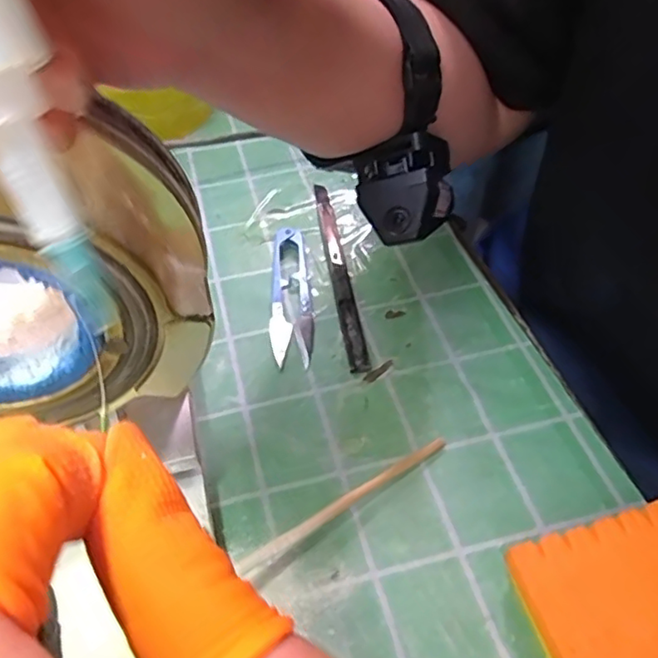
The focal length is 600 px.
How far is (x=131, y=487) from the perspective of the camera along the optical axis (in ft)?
0.337

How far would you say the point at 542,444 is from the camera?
0.302m

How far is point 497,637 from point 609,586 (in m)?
0.048

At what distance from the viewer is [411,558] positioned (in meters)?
0.267

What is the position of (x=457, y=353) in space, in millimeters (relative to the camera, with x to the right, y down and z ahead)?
(69, 13, 335)

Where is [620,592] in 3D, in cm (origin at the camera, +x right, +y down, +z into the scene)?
(10.4, 9.5, 22.8)

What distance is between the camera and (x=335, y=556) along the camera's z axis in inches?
10.58

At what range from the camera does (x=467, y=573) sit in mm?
262

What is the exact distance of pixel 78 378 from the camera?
0.601 ft

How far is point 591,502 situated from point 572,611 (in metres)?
0.069

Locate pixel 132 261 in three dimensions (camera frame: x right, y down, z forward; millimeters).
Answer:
(-52, -18, 155)

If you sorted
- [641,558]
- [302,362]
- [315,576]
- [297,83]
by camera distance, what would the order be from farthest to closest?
[302,362], [315,576], [641,558], [297,83]

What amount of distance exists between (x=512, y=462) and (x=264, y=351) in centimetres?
14.0

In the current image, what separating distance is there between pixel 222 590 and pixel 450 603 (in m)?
0.185

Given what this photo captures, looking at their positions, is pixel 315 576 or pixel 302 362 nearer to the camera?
pixel 315 576

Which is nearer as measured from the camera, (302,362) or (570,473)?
(570,473)

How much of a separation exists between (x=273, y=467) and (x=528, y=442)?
0.408 ft

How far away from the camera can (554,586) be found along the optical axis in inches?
9.16

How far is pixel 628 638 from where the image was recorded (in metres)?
0.217

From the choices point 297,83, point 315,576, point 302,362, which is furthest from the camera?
point 302,362

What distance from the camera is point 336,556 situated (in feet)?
0.882

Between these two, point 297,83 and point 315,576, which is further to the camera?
point 315,576

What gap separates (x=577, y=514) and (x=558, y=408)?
5.5 cm
